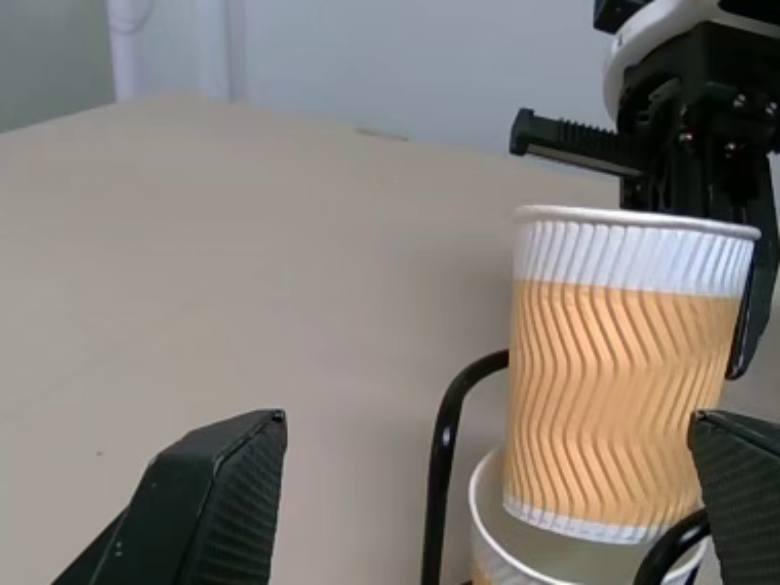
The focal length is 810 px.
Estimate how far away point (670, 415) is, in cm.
21.2
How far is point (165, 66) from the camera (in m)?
1.01
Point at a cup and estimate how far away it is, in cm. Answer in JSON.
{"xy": [629, 294], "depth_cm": 19.9}
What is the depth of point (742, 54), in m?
0.25
